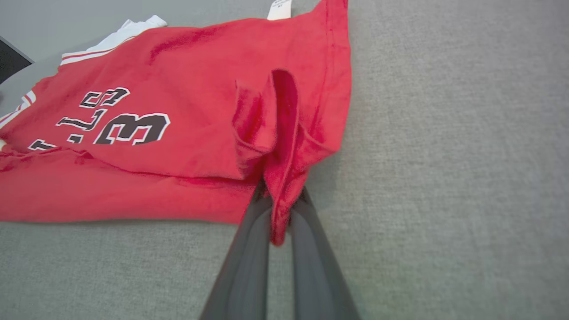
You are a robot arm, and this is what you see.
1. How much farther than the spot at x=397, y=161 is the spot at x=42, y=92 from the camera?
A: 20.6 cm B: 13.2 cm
B
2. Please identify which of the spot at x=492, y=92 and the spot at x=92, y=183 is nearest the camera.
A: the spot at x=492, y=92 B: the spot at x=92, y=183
A
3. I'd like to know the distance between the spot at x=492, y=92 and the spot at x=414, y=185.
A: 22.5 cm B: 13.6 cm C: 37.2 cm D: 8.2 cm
D
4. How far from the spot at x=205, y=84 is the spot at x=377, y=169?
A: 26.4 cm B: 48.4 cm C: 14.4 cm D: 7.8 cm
C
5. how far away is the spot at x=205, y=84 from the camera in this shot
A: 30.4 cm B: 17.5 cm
B
